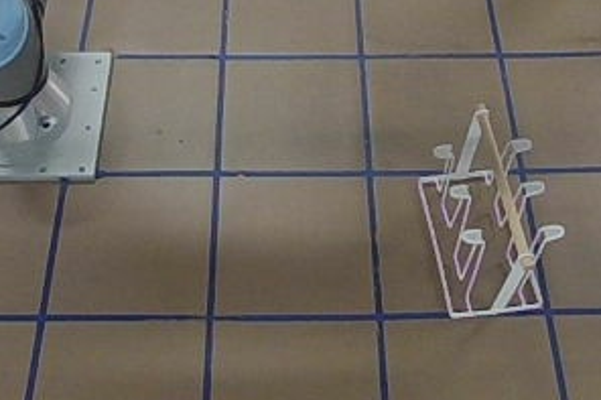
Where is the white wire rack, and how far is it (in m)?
(488, 250), 1.110 m
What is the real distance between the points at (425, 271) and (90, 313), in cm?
48.6
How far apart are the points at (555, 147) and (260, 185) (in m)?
0.475
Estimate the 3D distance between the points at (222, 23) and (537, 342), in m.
0.757
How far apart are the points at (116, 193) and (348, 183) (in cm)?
35.9
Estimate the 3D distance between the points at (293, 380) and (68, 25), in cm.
76.3
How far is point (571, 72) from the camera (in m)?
1.273
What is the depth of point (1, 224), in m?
1.138
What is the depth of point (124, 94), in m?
1.260
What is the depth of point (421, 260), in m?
1.102
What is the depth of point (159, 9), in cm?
135.3
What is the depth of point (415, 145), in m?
1.200
